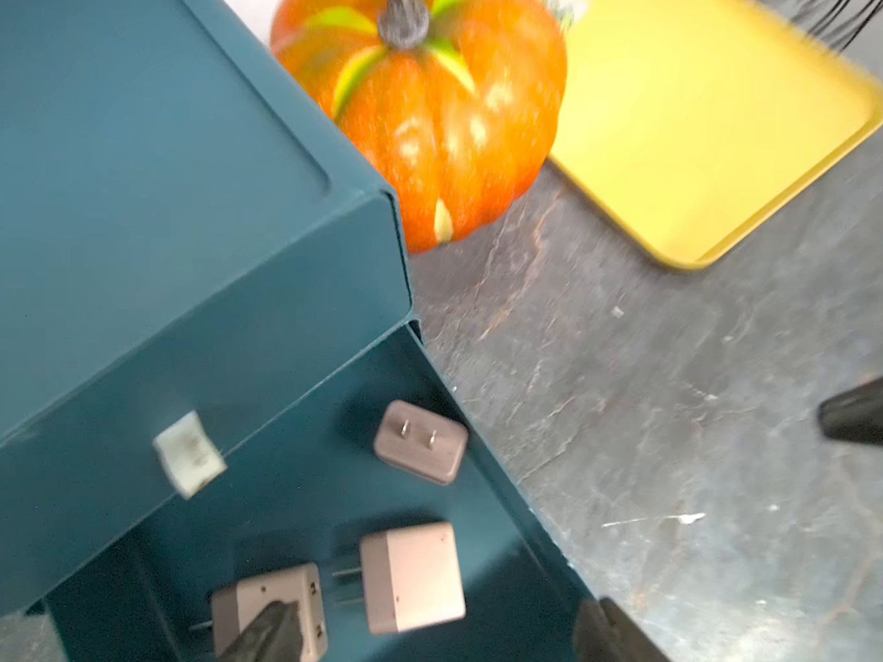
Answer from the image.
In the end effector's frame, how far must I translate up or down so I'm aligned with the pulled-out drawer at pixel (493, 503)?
down: 7.7 cm

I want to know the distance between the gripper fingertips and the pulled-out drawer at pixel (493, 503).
approx. 14.4 cm

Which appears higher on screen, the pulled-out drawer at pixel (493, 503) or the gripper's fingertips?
the pulled-out drawer at pixel (493, 503)

